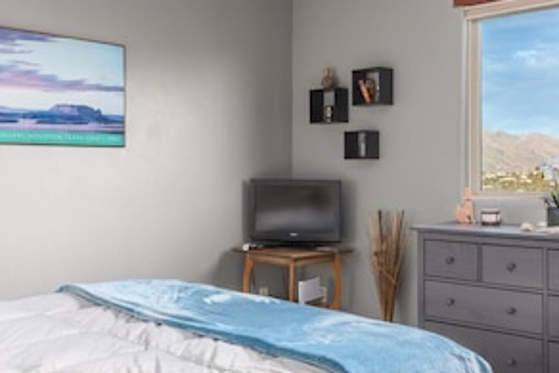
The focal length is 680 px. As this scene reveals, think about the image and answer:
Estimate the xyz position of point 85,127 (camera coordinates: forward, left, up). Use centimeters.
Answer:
(409, 112, 35)

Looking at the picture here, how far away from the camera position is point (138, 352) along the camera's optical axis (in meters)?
2.07

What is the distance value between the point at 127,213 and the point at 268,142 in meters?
1.25

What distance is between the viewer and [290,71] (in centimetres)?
523

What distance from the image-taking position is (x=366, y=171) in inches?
184

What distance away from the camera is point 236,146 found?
486 cm

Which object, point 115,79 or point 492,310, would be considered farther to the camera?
point 115,79

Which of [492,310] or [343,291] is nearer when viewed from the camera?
[492,310]

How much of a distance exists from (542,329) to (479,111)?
1.48 meters

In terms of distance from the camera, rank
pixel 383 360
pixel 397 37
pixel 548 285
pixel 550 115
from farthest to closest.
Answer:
pixel 397 37 → pixel 550 115 → pixel 548 285 → pixel 383 360

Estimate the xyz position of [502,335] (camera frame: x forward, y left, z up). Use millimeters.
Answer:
(3314, -1113, -742)

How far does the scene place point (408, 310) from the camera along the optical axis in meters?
4.43

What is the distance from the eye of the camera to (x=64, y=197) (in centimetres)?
404

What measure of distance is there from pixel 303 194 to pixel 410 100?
987 millimetres

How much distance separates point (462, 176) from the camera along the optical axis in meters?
4.10

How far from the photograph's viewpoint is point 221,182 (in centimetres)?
478

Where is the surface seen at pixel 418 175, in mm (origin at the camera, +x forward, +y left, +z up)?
(4340, -905, 76)

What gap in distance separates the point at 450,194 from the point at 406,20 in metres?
1.19

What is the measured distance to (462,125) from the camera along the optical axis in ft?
13.4

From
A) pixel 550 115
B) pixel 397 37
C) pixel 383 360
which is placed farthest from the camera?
pixel 397 37

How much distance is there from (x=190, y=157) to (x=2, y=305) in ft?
6.73

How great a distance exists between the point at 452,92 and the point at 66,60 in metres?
2.29
